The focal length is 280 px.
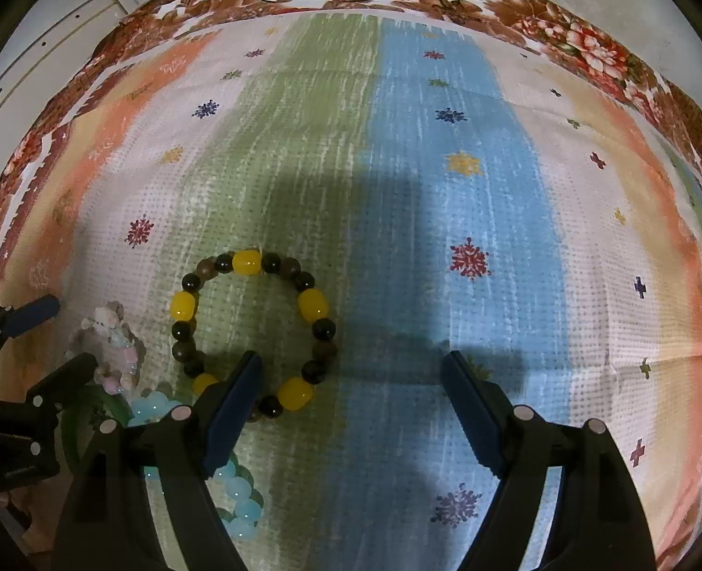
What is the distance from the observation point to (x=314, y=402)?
0.359ft

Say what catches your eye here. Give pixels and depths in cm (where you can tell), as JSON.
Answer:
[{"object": "yellow-and-brown bead bracelet", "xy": [255, 333]}, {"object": "light blue bead bracelet", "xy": [236, 488]}, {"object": "beaded bracelet", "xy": [109, 349]}, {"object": "striped cloth", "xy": [446, 216], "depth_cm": 13.9}]

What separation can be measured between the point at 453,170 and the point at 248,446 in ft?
0.586

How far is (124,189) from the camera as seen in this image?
15.0 centimetres

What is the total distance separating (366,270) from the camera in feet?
0.425

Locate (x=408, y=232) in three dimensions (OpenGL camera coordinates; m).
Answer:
(0.028, 0.026, -0.136)

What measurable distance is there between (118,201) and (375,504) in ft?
0.788

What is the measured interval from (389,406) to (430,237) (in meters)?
0.081

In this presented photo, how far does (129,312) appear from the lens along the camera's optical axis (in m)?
0.121

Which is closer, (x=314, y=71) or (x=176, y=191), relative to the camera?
(x=176, y=191)

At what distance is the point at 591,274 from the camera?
0.125m

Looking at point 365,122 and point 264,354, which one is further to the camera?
point 365,122

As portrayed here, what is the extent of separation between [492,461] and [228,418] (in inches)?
3.23

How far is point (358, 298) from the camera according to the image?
0.125 metres

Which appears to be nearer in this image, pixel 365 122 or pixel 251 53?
pixel 365 122

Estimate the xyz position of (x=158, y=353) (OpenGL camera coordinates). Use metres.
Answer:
(-0.095, -0.034, -0.114)

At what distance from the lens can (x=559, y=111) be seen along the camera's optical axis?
0.612 feet

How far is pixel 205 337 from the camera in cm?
11.8
